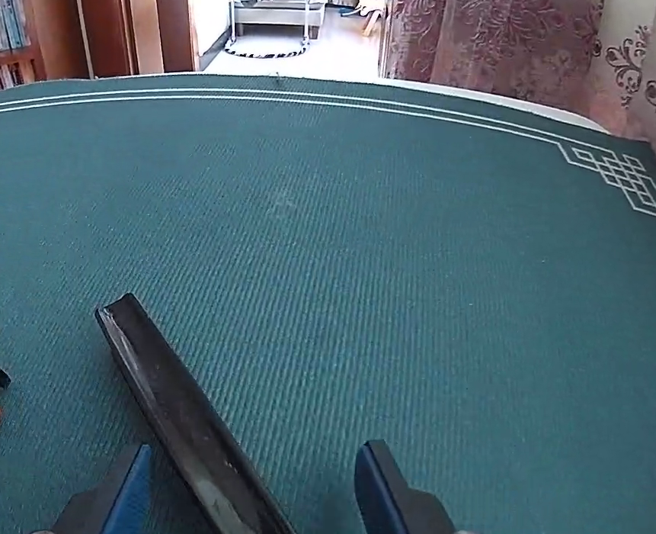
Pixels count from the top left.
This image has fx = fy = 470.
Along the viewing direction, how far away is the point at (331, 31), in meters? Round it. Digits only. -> 3.29
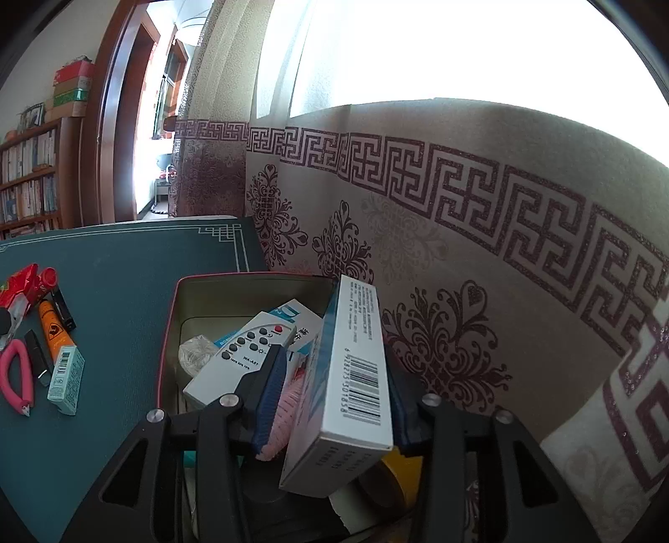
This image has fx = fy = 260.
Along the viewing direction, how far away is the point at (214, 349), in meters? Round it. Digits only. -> 0.18
